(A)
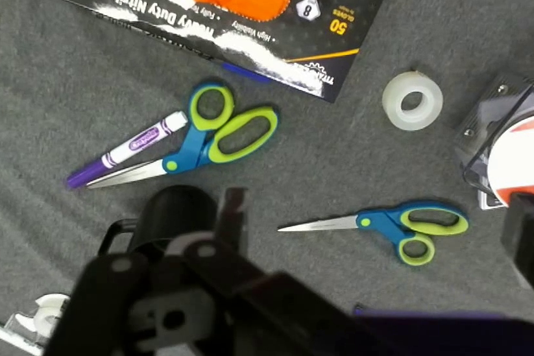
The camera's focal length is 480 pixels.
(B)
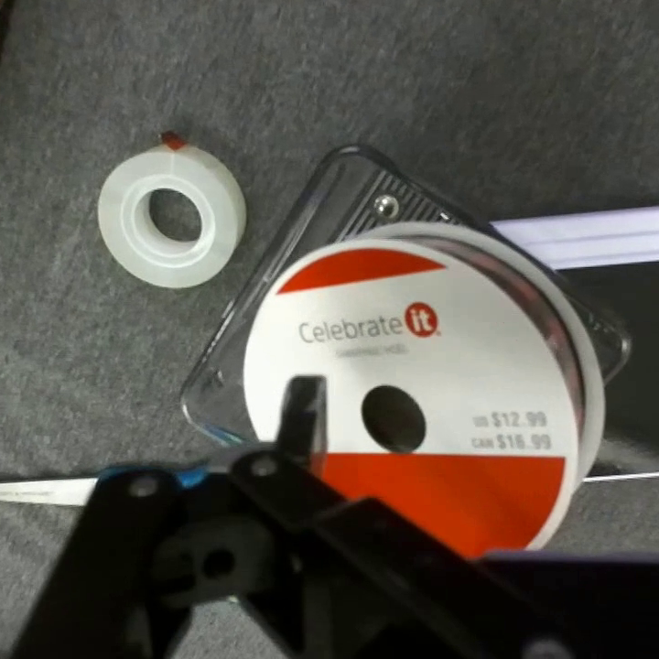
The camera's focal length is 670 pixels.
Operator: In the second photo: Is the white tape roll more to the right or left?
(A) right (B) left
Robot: (B) left
